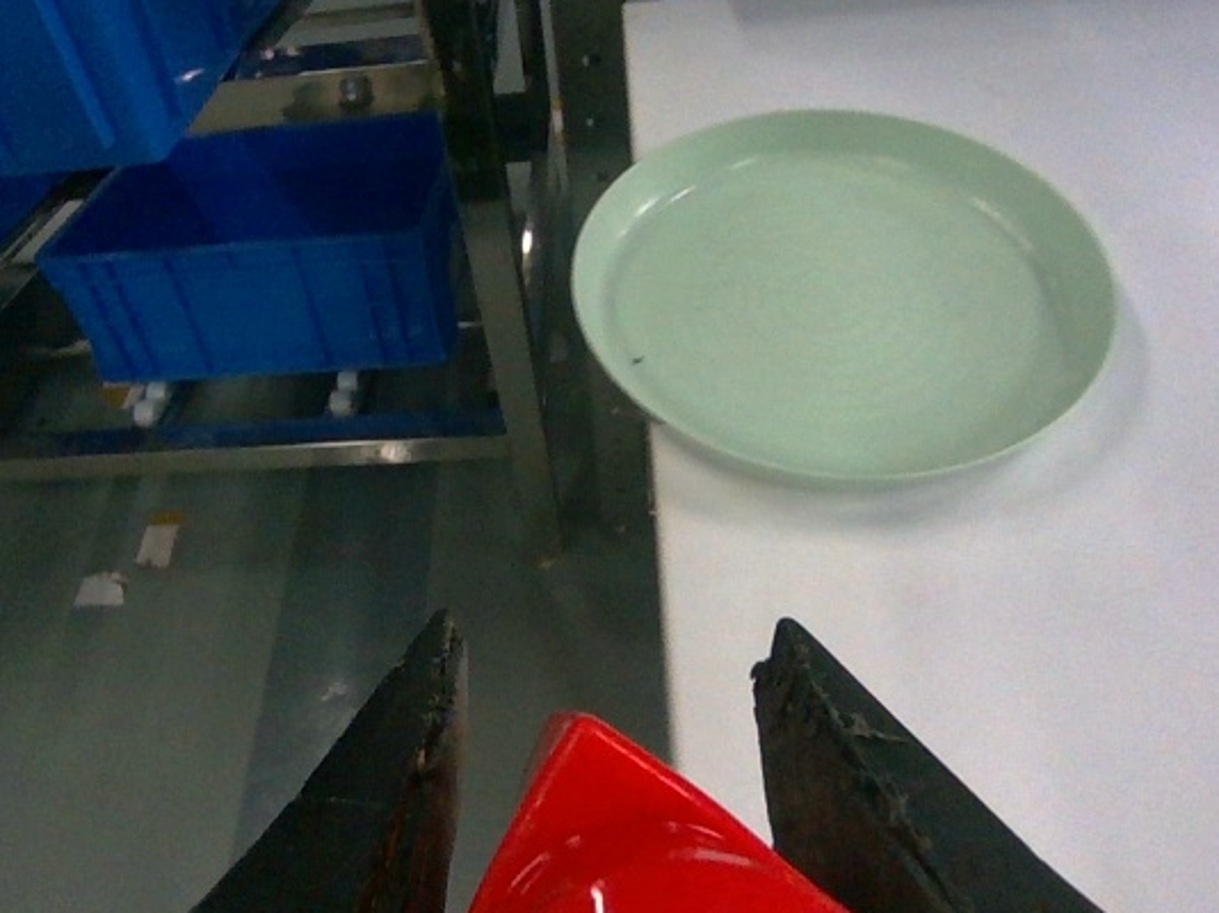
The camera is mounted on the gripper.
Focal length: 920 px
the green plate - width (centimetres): 19.1
